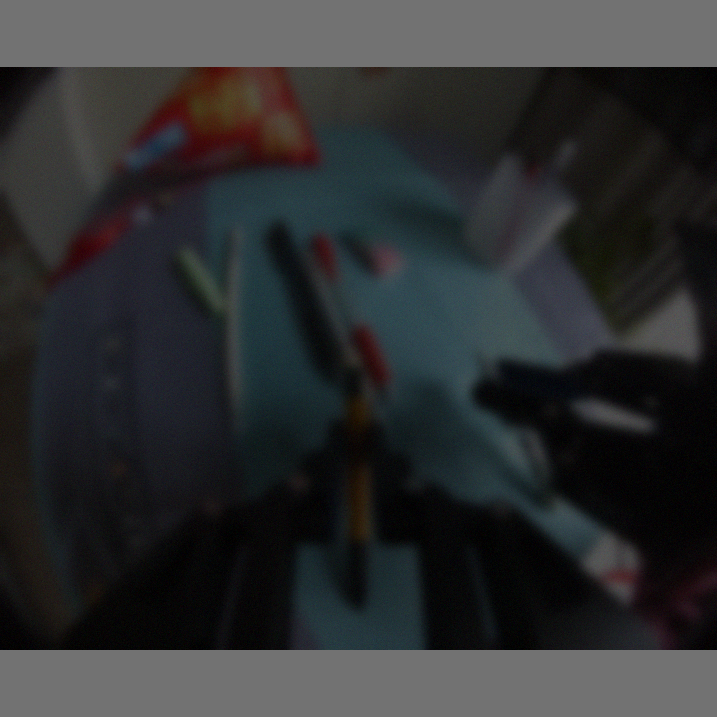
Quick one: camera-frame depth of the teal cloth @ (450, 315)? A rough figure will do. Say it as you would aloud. Eight inches
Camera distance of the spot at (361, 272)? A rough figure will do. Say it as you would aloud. Eight inches
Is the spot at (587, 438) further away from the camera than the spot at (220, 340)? No
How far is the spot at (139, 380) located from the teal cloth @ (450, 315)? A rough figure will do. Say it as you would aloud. Eight inches
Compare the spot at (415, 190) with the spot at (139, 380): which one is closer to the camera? The spot at (139, 380)
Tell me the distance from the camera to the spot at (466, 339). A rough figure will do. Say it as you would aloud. Seven inches
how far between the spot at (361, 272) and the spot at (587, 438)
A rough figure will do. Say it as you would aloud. Seven inches
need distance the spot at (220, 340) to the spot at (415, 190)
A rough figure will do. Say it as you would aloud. Ten inches
